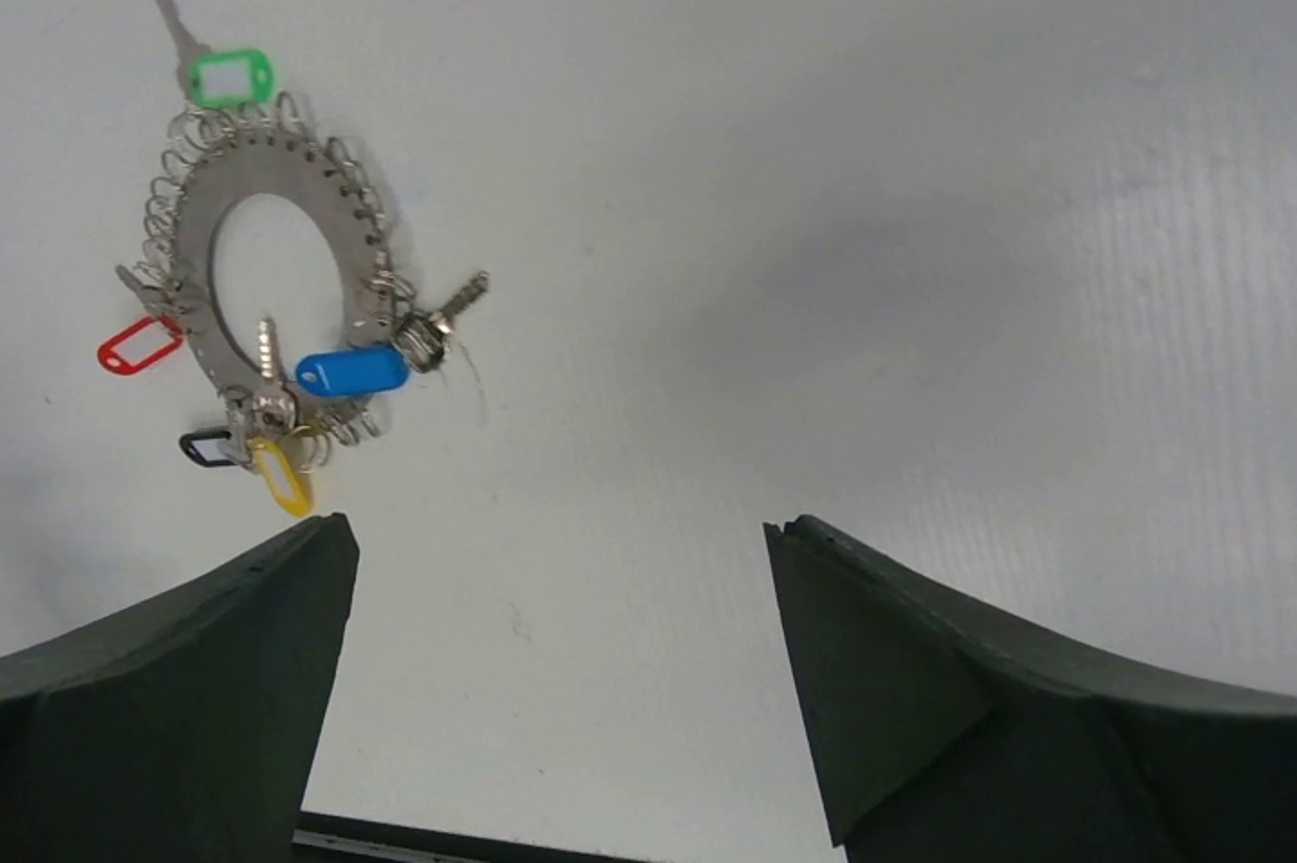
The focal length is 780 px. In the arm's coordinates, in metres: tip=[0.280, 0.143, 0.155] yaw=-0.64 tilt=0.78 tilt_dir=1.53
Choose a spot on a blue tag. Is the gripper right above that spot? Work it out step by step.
Blue tag: at (365, 371)
Where the gripper would land: (758, 396)
Gap right in the image ~ -0.164 m
Gap up in the image ~ -0.002 m
Image right, in the arm's axes = (cos(yaw), sin(yaw)) = (cos(-0.64), sin(-0.64)) = (0.802, -0.597)
Image up, in the arm's axes = (-sin(yaw), cos(yaw)) = (0.597, 0.802)
Move = gap right * image right + gap up * image up = -0.164 * (0.802, -0.597) + (-0.002) * (0.597, 0.802) = (-0.133, 0.096) m
Goal = tip + move = (0.280, 0.143) + (-0.133, 0.096) = (0.147, 0.239) m
Distance to move = sqrt((-0.133)**2 + 0.096**2) = 0.164 m
Lined up (within 0.02 m)? 0.164 >= 0.02, so no
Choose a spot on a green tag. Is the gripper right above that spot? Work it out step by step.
Green tag: at (228, 76)
Where the gripper would land: (758, 396)
Gap right in the image ~ -0.243 m
Gap up in the image ~ 0.122 m
Image right, in the arm's axes = (cos(yaw), sin(yaw)) = (cos(-0.64), sin(-0.64)) = (0.802, -0.597)
Image up, in the arm's axes = (-sin(yaw), cos(yaw)) = (0.597, 0.802)
Move = gap right * image right + gap up * image up = -0.243 * (0.802, -0.597) + 0.122 * (0.597, 0.802) = (-0.122, 0.243) m
Goal = tip + move = (0.280, 0.143) + (-0.122, 0.243) = (0.158, 0.386) m
Distance to move = sqrt((-0.122)**2 + 0.243**2) = 0.272 m
Lined up (within 0.02 m)? 0.272 >= 0.02, so no
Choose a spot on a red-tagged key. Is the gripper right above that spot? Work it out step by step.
Red-tagged key: at (147, 340)
Where the gripper would land: (758, 396)
Gap right in the image ~ -0.330 m
Gap up in the image ~ -0.002 m
Image right, in the arm's axes = (cos(yaw), sin(yaw)) = (cos(-0.64), sin(-0.64)) = (0.802, -0.597)
Image up, in the arm's axes = (-sin(yaw), cos(yaw)) = (0.597, 0.802)
Move = gap right * image right + gap up * image up = -0.330 * (0.802, -0.597) + (-0.002) * (0.597, 0.802) = (-0.266, 0.195) m
Goal = tip + move = (0.280, 0.143) + (-0.266, 0.195) = (0.014, 0.338) m
Distance to move = sqrt((-0.266)**2 + 0.195**2) = 0.330 m
Lined up (within 0.02 m)? 0.330 >= 0.02, so no
